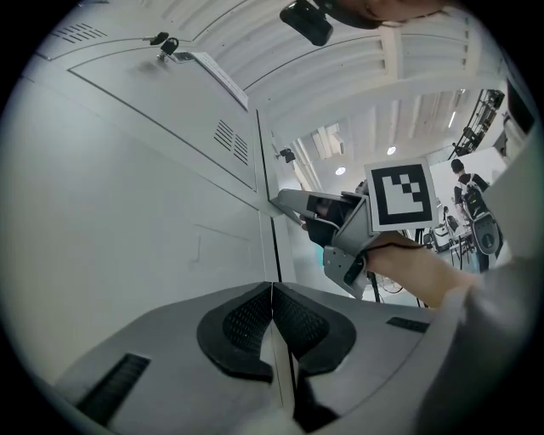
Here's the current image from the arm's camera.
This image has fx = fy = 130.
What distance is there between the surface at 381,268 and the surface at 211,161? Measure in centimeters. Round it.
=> approx. 23 centimeters
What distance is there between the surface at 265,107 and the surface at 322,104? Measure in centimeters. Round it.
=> approx. 67 centimeters
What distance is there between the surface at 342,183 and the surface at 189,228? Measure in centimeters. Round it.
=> approx. 641 centimeters
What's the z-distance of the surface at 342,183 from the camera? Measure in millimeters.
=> approx. 5375 millimeters
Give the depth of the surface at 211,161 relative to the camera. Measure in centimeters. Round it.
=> approx. 13 centimeters
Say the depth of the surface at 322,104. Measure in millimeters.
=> approx. 1162 millimeters
